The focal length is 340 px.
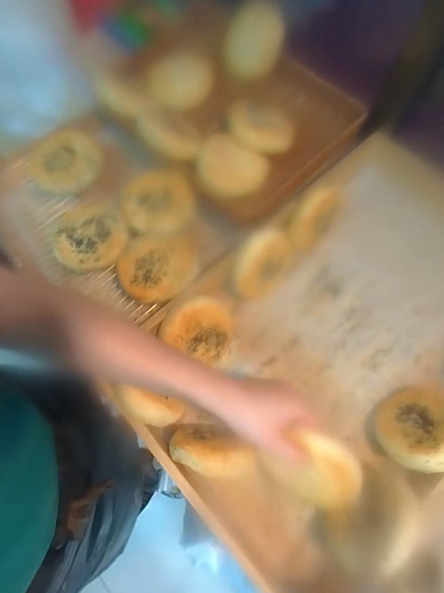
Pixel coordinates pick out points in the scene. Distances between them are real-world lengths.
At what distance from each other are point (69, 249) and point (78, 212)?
75 millimetres

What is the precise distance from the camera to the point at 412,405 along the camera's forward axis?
45.8 cm

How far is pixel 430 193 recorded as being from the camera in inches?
22.54

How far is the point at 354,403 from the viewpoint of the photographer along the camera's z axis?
50.8cm

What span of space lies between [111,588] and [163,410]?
3.624 feet

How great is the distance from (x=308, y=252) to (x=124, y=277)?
27.8 cm

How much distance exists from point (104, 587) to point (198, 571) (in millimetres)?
309

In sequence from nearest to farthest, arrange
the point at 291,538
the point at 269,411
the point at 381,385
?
1. the point at 269,411
2. the point at 291,538
3. the point at 381,385

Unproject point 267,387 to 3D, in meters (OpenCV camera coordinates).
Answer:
(0.047, 0.096, 0.359)

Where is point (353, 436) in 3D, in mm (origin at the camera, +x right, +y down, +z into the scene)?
(189, 201, 490)

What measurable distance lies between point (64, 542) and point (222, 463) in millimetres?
177

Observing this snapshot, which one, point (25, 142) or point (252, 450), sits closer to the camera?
point (252, 450)

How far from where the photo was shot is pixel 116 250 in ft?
1.68

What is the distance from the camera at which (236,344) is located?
0.53 metres

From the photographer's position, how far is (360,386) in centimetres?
51.6

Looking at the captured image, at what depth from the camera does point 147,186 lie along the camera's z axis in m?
0.56

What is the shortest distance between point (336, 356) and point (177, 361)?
0.29m

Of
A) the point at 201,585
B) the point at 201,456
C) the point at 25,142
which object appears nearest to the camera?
the point at 201,456

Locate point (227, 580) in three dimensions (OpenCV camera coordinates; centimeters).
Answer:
(1.7, 91.7, 110.6)

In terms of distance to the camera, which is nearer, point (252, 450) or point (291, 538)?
point (252, 450)

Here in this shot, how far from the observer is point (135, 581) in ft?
3.69

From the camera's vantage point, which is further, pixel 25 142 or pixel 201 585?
pixel 201 585

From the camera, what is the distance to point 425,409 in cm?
44.4
